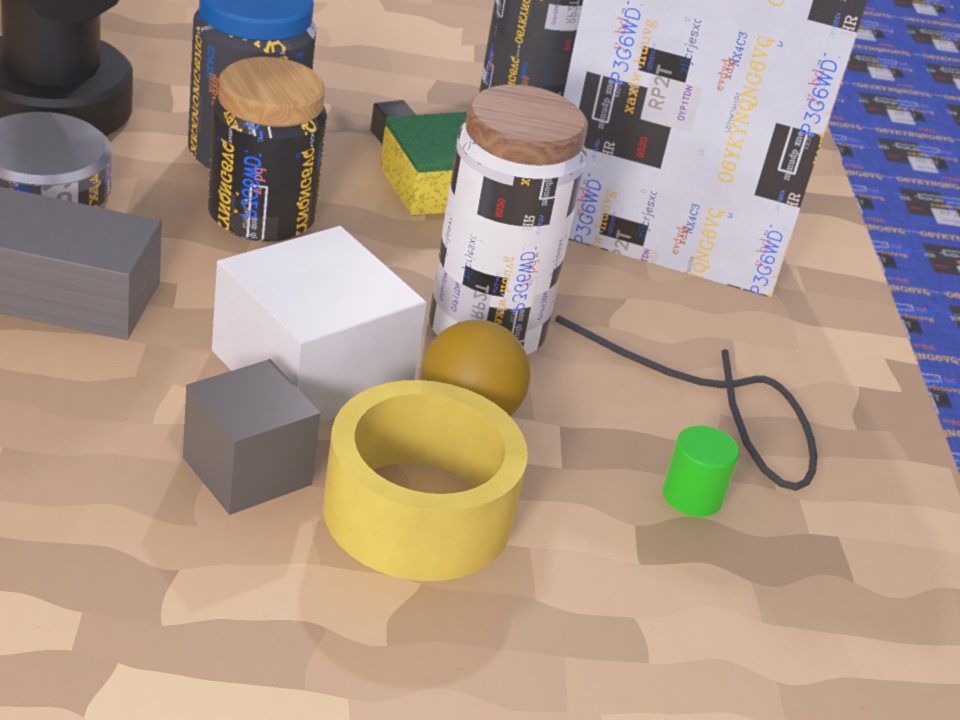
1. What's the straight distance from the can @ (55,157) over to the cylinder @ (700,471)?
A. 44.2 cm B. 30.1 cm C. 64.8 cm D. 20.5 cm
A
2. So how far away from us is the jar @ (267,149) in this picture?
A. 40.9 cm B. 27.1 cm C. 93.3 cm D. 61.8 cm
C
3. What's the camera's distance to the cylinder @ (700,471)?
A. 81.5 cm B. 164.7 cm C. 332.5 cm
A
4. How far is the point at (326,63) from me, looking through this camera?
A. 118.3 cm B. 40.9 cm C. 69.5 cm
A
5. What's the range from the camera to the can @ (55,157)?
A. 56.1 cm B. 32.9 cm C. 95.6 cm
C
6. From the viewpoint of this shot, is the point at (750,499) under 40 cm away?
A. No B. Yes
A
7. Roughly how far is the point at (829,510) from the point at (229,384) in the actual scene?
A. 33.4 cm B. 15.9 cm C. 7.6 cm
A
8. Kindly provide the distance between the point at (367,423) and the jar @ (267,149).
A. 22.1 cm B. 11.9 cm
A
